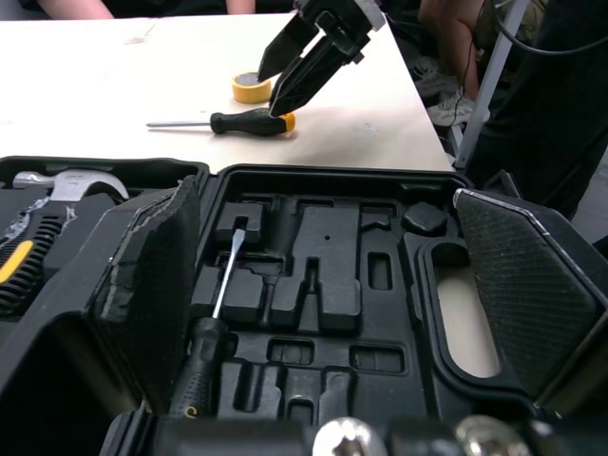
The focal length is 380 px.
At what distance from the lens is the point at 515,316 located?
2.92 inches

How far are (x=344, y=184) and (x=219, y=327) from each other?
0.462 feet

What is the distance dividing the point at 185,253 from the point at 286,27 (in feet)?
0.90

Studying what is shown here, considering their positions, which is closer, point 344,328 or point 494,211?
point 494,211

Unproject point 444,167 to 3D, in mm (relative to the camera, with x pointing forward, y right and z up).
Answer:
(325, 122, 52)

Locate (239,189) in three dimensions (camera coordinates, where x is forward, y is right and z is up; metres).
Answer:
(0.291, -0.049, 0.030)

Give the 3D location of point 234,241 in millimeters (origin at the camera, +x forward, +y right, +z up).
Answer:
(248, -46, -9)

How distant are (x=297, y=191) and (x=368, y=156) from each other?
3.48 inches

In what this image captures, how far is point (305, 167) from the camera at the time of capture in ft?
0.93

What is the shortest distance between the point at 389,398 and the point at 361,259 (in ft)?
0.30

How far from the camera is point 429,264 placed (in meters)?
0.22

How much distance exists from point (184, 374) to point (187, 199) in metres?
0.12

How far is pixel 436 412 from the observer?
169 mm

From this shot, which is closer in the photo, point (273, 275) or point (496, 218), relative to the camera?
point (496, 218)

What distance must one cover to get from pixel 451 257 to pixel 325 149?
160 millimetres

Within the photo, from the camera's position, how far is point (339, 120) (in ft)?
1.28

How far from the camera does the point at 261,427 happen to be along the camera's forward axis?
1.99 inches

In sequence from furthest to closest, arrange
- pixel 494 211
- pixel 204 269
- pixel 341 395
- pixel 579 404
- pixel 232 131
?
pixel 232 131
pixel 204 269
pixel 341 395
pixel 494 211
pixel 579 404

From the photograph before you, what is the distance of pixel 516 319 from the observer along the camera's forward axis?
0.243ft

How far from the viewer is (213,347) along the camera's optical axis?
190 mm

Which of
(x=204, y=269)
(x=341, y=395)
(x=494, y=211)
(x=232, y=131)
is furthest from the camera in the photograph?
(x=232, y=131)

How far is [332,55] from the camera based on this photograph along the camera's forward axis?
28.2cm

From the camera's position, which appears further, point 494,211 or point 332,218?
point 332,218
